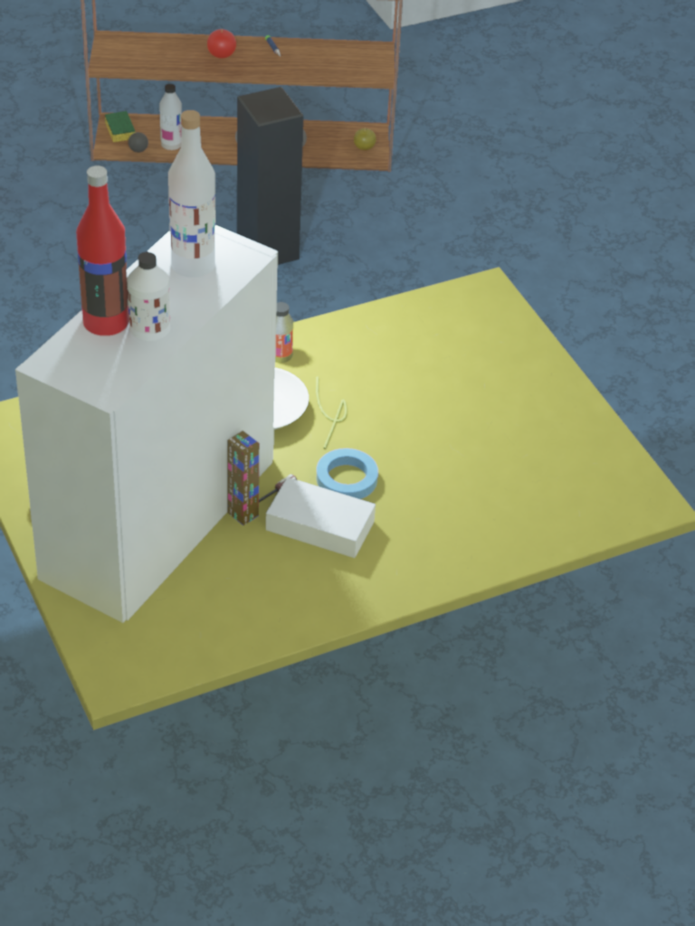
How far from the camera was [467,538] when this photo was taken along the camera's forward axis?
3.55 m

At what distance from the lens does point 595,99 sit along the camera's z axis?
571.1cm

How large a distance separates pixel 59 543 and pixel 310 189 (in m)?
2.24

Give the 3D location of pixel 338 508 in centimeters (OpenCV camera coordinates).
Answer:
(-1.6, 8.3, 352.7)

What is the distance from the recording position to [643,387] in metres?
4.82

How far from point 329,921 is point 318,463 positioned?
2.890 feet

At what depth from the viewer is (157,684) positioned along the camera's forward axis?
10.766 ft

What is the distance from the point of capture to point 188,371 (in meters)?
3.19

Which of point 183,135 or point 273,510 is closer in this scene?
point 183,135

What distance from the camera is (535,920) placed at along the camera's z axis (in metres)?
3.73

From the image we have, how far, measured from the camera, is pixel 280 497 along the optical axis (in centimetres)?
354.0

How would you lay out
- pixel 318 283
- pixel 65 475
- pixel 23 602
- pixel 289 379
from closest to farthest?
1. pixel 65 475
2. pixel 289 379
3. pixel 23 602
4. pixel 318 283

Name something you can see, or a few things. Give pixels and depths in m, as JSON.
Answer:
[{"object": "bottle", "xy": [148, 299], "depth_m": 3.083}]

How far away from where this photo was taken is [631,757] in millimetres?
4014

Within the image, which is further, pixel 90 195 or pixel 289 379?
pixel 289 379

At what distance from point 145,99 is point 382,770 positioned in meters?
2.46

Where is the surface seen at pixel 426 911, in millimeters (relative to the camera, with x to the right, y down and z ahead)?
(153, 865, 3733)

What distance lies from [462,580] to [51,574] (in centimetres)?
73.3
